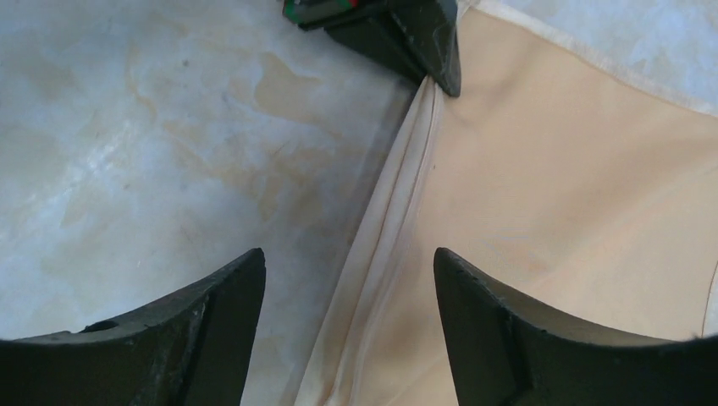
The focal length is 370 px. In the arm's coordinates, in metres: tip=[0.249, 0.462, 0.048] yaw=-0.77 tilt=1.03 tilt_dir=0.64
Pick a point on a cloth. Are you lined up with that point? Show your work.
Cloth: pixel (549, 175)
Going straight down, the gripper lands at: (335, 256)
Error right in the picture ~ 0.127 m
Error up in the picture ~ 0.047 m
Picture right, in the arm's axes = (cos(yaw), sin(yaw)) = (cos(-0.77), sin(-0.77)) = (0.718, -0.696)
Picture up, in the arm's axes = (-sin(yaw), cos(yaw)) = (0.696, 0.718)
Move = error right * picture right + error up * picture up = 0.127 * (0.718, -0.696) + 0.047 * (0.696, 0.718) = (0.124, -0.055) m
Target = tip + move = (0.249, 0.462) + (0.124, -0.055) = (0.373, 0.407) m
Distance to move = sqrt(0.124**2 + (-0.055)**2) = 0.136 m
Lined up (within 0.02 m)? 0.136 >= 0.02, so no
